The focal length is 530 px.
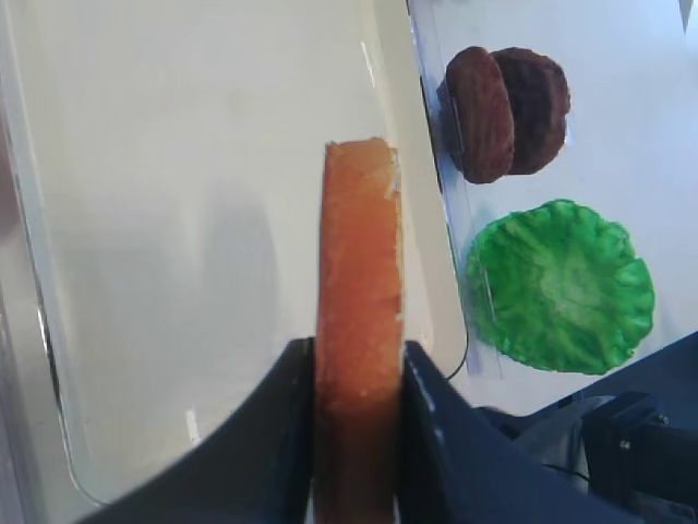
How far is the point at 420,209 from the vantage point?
381 mm

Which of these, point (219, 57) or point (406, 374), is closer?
point (406, 374)

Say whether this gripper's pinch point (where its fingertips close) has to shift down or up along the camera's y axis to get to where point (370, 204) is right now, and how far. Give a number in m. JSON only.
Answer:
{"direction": "up", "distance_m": 0.034}

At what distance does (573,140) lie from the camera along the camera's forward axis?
50.3 centimetres

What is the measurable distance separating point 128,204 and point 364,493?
0.237m

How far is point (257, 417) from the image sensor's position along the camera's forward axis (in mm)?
83

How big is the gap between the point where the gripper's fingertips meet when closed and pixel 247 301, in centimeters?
20.4

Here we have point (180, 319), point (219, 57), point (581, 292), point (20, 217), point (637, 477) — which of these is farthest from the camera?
point (637, 477)

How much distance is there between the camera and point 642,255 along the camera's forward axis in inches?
21.49

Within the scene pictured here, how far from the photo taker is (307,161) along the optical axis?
34.5 centimetres

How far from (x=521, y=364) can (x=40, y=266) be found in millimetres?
320

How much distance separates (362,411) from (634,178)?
54.8 centimetres

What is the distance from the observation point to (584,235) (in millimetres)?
346

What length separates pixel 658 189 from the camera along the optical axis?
1.865 feet

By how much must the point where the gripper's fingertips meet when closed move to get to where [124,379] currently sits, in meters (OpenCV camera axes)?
(-0.117, 0.045, 0.155)

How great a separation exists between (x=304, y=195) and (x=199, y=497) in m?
0.286

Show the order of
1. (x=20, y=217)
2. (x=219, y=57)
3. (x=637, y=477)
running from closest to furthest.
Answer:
(x=20, y=217) < (x=219, y=57) < (x=637, y=477)

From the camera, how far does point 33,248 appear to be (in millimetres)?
259

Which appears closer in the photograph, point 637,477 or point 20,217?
point 20,217

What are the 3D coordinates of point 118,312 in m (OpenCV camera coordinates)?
(-0.120, 0.039, 0.278)

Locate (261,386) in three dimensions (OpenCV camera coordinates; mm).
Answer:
(-16, 26, 93)

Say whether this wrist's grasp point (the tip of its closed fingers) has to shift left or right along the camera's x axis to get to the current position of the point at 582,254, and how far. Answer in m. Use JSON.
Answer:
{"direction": "right", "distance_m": 0.150}

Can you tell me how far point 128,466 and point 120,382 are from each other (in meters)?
0.042

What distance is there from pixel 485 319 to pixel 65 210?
28.2cm

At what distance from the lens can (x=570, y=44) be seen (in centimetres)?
51.4

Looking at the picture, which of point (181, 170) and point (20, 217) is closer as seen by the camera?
point (20, 217)

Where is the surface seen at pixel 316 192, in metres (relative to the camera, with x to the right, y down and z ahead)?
(-0.022, -0.029, 0.346)
